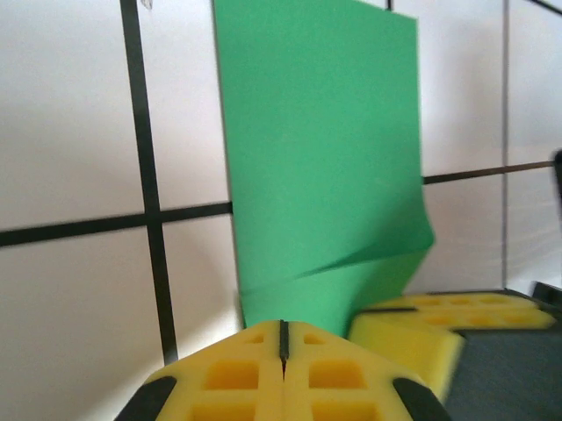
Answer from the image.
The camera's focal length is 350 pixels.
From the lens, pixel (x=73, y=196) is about 8.1 centimetres away.
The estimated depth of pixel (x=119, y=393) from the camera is 8.9 centimetres.
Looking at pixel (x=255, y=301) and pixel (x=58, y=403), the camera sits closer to pixel (x=58, y=403).
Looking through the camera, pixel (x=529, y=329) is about 10.1 centimetres away.
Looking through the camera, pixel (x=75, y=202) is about 8.1 centimetres away.
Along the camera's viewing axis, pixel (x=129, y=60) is 8.6 centimetres out.
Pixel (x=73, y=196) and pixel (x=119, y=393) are 5.2 centimetres apart.
